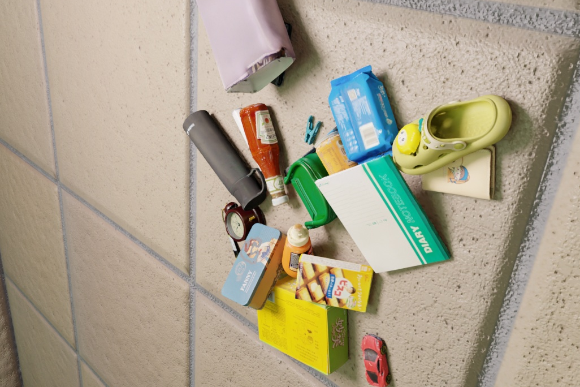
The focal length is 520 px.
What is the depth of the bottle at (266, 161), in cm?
103.9
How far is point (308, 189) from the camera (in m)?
0.940
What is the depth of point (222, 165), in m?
1.096
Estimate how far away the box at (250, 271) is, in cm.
107.9
